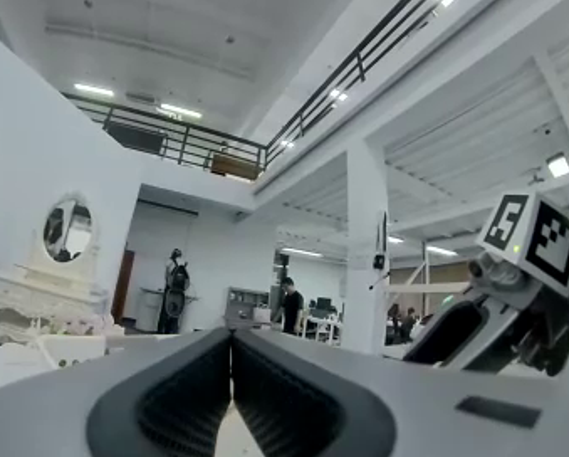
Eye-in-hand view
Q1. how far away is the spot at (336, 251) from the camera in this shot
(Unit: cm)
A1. About 693.4 cm.

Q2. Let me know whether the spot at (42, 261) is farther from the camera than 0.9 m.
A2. Yep

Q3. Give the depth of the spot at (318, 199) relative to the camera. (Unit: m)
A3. The spot at (318, 199) sits about 4.390 m away.

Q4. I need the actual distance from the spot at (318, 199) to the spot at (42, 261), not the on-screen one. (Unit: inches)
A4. ~155.4 in

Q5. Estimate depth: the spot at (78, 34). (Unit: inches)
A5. Estimated at 140.9 in.

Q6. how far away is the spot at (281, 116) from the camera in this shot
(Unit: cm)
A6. The camera is 571.3 cm from the spot at (281, 116).

